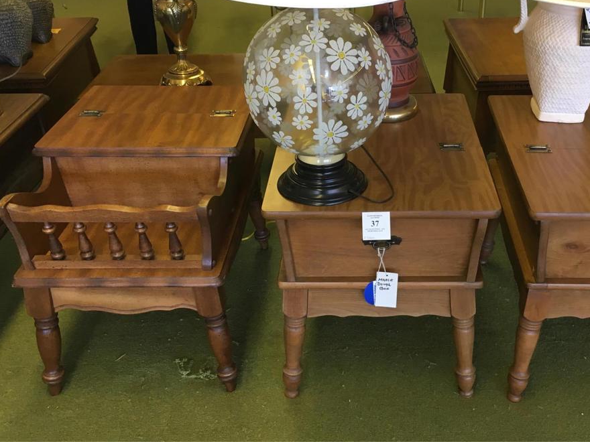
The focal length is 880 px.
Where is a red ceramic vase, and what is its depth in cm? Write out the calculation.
Location: (397, 48)
Endpoints: (390, 3), (405, 104)
Size in pixels = sqrt((405 - 390)**2 + (104 - 3)**2) = 102 px
True size ~ 26.1 cm
Distance = focal length * true size / size in pixels = 880 * 26.1 / 102 = 225.2 cm
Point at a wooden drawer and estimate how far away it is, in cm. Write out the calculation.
Location: (399, 258)
Endpoints: (292, 248), (472, 244)
Size in pixels = sqrt((472 - 292)**2 + (248 - 244)**2) = 180 px
True size ~ 40.4 cm
Distance = focal length * true size / size in pixels = 880 * 40.4 / 180 = 197.5 cm
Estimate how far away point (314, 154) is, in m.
1.871
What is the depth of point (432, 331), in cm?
241.9
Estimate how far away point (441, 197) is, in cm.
192.5
